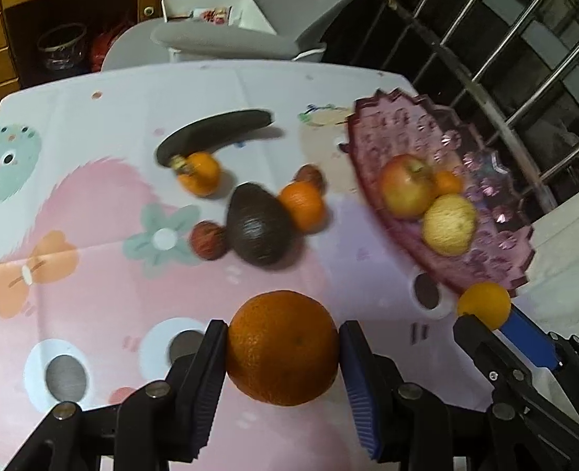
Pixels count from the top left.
Q: Now find how far the surface at (x=473, y=156) is from the surface at (x=516, y=178). (in inches)
A: 6.7 inches.
Q: Measure the surface at (x=434, y=59) to the surface at (x=240, y=55), straight line. (in inches)
A: 17.2 inches.
Q: From the camera's point of view, is the surface at (x=240, y=55) more than 40 inches away? Reply YES or NO.
A: NO.
